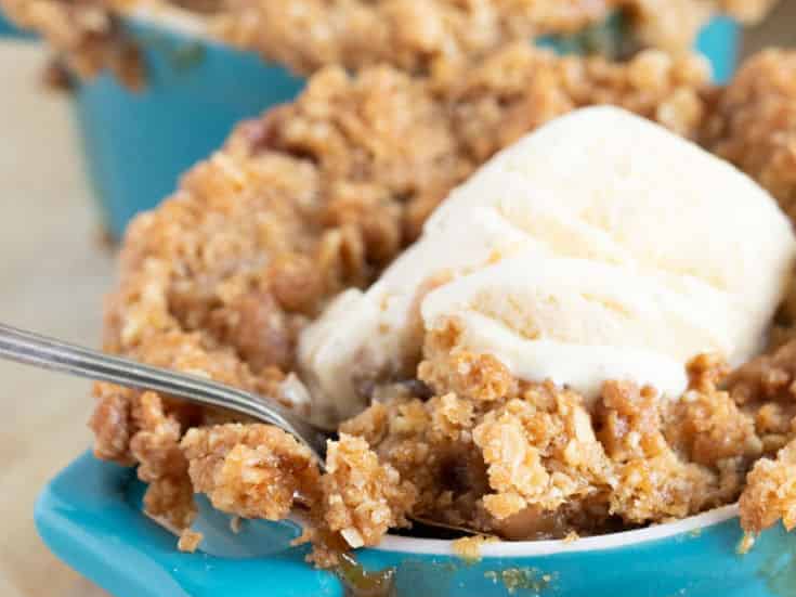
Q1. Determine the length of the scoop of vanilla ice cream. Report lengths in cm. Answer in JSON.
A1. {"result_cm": 6.2}

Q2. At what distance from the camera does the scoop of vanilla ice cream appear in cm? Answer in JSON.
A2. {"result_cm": 44.4}

